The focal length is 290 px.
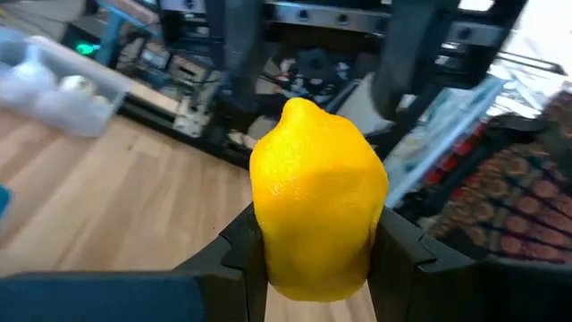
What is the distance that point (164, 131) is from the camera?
0.58 metres

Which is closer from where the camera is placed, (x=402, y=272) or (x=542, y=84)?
(x=402, y=272)

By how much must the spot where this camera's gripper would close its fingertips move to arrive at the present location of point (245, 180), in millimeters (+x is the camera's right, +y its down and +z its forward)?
(-100, 17, 504)

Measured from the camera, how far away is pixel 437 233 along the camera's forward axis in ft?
6.67

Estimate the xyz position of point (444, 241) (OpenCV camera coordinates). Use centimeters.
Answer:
(108.2, 53.6, 198.3)

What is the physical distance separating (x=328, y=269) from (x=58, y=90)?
1.649 feet

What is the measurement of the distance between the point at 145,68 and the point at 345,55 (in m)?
2.64

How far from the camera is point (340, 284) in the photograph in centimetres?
8.9

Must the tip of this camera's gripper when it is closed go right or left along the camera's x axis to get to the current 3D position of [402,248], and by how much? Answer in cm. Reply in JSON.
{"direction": "right", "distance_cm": 1.7}

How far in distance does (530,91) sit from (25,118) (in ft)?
14.38

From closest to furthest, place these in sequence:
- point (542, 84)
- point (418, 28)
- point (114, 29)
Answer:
point (418, 28), point (114, 29), point (542, 84)

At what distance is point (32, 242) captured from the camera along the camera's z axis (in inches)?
11.26

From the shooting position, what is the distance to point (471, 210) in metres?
1.88

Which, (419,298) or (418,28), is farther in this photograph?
(418,28)

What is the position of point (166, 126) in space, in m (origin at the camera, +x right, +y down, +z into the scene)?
(-0.241, -0.073, 0.574)

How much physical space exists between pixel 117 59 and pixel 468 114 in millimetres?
2591

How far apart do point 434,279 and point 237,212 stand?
18.69 inches

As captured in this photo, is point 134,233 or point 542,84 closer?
point 134,233

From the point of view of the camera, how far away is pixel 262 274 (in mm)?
82

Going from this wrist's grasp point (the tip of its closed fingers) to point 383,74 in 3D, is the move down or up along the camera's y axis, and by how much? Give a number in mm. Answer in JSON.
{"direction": "up", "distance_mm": 64}

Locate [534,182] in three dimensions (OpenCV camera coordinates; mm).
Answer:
(1448, 109, 1677)

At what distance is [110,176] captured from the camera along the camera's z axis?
41.2cm

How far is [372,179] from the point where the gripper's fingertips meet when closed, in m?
0.04

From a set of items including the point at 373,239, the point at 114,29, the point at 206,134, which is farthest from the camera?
the point at 114,29

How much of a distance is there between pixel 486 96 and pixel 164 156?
2656mm

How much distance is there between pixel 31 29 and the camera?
7.569 ft

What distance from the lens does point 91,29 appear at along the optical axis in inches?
65.80
